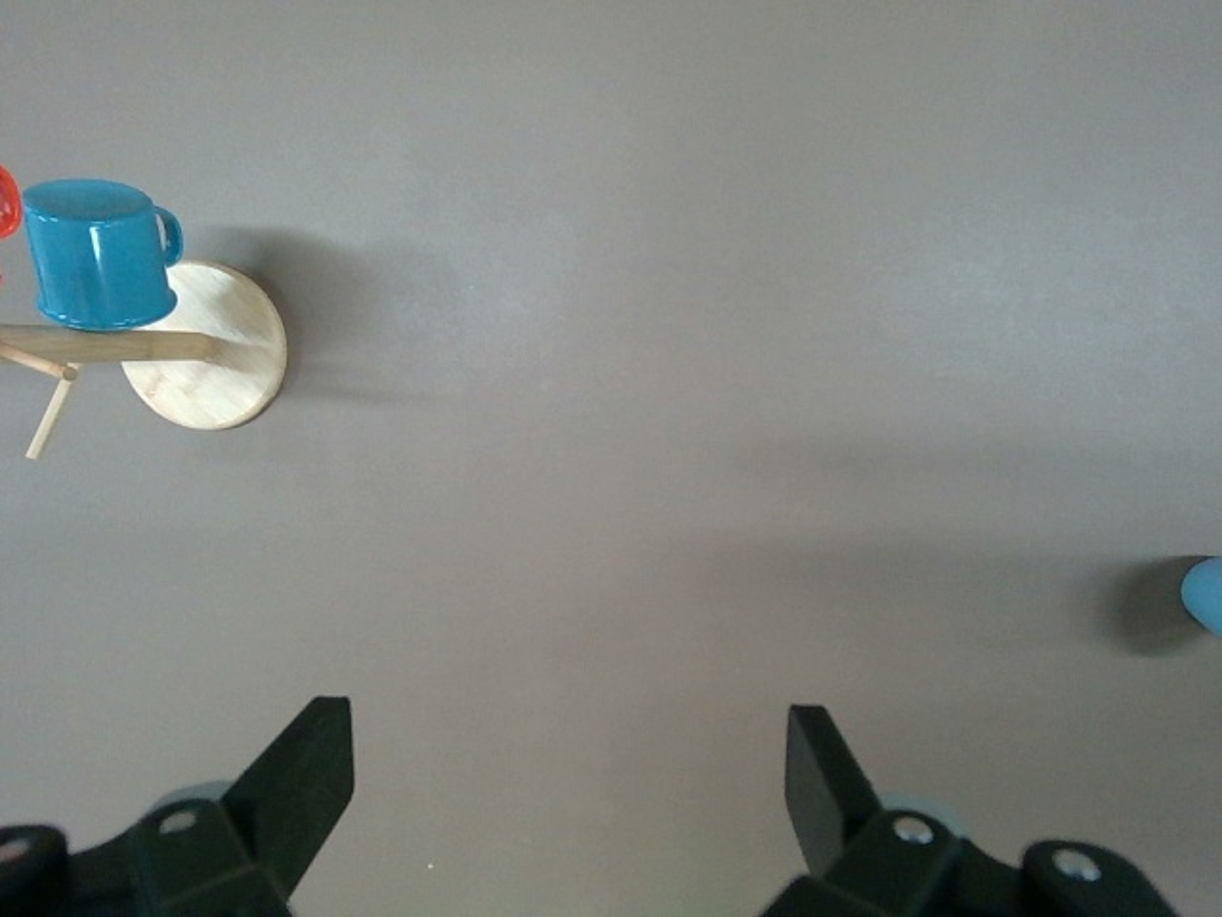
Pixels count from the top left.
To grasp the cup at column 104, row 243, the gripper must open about 0.089m.
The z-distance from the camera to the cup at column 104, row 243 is 0.425m.
